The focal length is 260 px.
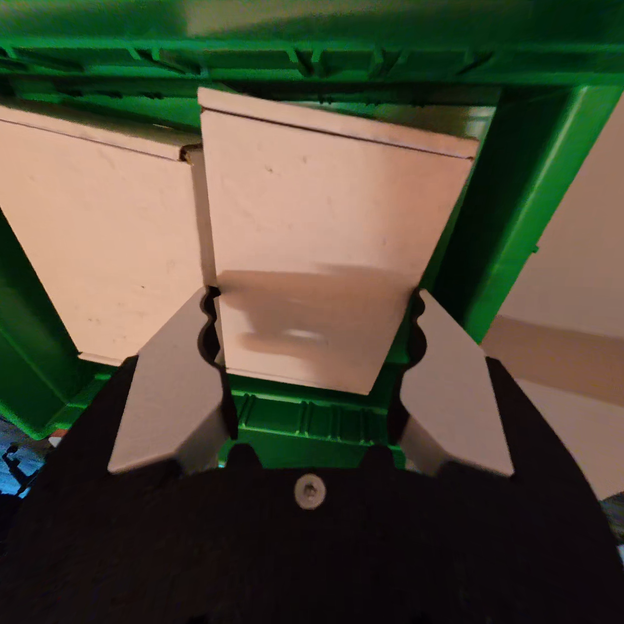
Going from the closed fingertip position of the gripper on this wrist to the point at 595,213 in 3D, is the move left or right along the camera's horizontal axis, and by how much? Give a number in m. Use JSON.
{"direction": "right", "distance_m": 0.164}

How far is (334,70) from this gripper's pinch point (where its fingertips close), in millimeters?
93

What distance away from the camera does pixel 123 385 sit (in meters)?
0.076

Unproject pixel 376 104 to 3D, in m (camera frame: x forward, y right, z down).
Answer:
(0.131, 0.032, -0.104)

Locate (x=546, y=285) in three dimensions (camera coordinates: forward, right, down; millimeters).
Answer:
(180, 161, -18)

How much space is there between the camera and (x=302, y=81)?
0.099m

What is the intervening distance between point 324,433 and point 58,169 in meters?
0.208

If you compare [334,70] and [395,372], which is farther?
[395,372]

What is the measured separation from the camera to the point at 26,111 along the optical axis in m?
0.107

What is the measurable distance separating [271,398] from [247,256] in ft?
0.408

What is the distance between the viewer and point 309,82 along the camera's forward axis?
0.342ft

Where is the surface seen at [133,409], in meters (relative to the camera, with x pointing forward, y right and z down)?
(0.069, -0.047, 0.026)

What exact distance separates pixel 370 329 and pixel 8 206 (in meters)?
0.199

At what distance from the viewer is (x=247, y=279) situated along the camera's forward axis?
0.456 feet

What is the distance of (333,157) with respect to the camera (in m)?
0.102

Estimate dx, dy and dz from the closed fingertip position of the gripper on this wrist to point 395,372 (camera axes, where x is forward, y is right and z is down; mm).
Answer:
(76, 73, 67)

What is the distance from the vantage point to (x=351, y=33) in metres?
0.063

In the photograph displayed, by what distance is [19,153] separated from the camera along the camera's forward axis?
0.116 metres

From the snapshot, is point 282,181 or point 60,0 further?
point 282,181

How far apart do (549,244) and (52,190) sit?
276 mm

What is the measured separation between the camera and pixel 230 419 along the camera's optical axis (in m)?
0.076

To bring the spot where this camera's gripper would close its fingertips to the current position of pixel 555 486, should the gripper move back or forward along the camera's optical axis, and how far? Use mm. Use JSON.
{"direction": "back", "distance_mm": 98}

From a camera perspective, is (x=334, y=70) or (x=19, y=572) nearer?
(x=19, y=572)

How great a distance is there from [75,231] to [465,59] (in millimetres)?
178

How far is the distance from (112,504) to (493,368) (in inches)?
4.06

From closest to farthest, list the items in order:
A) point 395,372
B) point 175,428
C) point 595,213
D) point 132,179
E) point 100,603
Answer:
point 100,603 < point 175,428 < point 132,179 < point 595,213 < point 395,372

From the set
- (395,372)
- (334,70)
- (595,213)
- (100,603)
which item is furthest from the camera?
(395,372)
